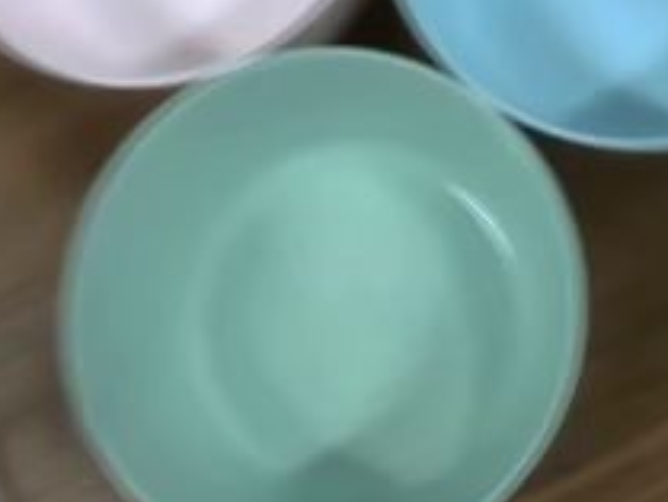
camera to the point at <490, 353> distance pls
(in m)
0.272 m

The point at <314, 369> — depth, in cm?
28.3 cm

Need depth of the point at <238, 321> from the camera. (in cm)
29.1 cm

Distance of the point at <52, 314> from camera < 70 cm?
Yes

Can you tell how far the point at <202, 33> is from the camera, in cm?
30.4 cm

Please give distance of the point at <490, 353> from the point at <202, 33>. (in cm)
12.3 cm

